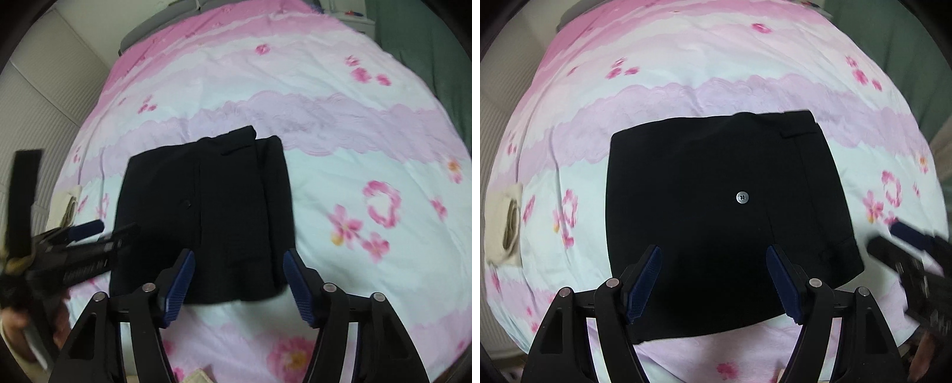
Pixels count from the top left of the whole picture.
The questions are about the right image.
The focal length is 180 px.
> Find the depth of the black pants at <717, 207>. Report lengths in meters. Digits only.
0.213
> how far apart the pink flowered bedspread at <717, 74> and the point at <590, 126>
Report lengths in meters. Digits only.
0.244
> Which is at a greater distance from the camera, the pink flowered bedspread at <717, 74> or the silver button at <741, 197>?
pink flowered bedspread
